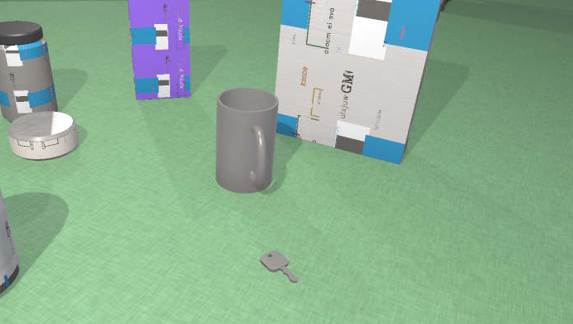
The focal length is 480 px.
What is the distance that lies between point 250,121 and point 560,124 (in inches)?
24.34

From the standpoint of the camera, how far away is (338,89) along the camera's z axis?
0.68 metres

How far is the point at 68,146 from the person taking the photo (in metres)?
0.64

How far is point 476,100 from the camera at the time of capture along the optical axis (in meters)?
0.94

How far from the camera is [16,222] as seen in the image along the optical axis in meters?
0.51

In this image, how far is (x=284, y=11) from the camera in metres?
0.66

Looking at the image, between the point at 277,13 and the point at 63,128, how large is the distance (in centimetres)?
89.7

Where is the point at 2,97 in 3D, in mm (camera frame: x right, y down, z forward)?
(-405, -93, 677)

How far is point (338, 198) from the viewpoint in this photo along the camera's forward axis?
611 mm

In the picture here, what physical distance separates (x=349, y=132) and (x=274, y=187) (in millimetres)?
156

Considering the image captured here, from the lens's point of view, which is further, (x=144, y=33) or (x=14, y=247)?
(x=144, y=33)

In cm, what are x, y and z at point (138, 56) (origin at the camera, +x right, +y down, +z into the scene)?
(-23.9, -17.0, 77.2)

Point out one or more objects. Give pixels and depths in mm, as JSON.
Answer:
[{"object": "box", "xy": [160, 40], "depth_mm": 771}, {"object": "can", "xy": [43, 135], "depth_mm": 610}, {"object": "jar", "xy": [21, 68], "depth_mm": 655}, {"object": "key", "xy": [277, 263], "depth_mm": 493}]

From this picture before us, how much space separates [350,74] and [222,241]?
296mm

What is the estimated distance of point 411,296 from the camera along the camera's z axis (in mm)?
476

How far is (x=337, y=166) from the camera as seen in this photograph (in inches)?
26.74
